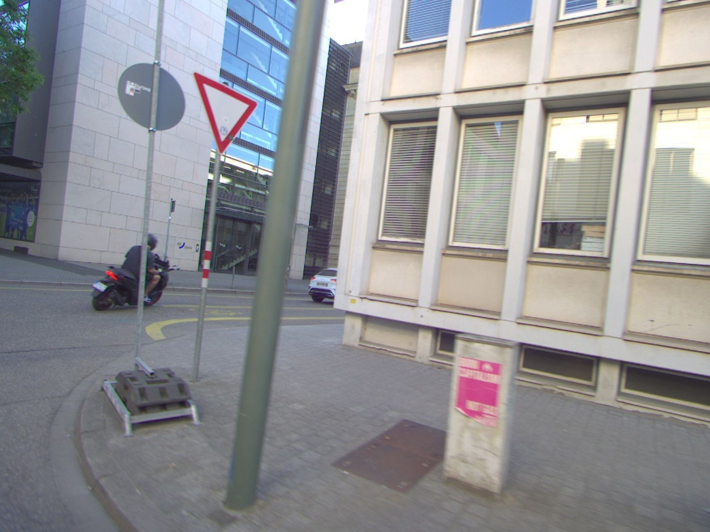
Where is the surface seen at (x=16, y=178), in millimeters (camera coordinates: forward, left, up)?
(23039, 16726, 4166)

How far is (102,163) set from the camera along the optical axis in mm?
21329

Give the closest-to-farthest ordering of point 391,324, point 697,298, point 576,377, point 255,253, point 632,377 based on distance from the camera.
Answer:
point 697,298
point 632,377
point 576,377
point 391,324
point 255,253

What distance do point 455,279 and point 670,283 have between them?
278 centimetres

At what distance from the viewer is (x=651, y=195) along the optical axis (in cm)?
536

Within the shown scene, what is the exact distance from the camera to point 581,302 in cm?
568

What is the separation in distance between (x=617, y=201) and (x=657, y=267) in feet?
3.12

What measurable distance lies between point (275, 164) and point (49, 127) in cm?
2393

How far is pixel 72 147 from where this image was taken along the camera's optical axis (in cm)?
2035

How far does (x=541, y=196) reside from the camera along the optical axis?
6.07m

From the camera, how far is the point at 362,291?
292 inches

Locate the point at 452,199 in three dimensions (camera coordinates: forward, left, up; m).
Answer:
(6.82, -1.54, 1.00)

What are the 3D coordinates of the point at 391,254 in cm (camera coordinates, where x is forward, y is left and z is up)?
(733, -62, 19)

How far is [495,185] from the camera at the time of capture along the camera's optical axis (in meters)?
6.53

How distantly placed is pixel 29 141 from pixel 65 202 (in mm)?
3474

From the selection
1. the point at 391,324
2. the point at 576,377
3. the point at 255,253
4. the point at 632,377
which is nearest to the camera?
the point at 632,377

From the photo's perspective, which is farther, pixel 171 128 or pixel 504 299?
pixel 504 299

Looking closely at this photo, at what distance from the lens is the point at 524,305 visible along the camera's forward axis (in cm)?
610

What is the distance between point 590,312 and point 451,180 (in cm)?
275

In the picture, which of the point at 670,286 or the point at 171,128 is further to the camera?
the point at 670,286

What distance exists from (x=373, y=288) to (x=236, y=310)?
5823 millimetres

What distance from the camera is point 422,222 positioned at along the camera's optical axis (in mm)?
7148

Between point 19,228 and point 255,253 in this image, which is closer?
point 19,228
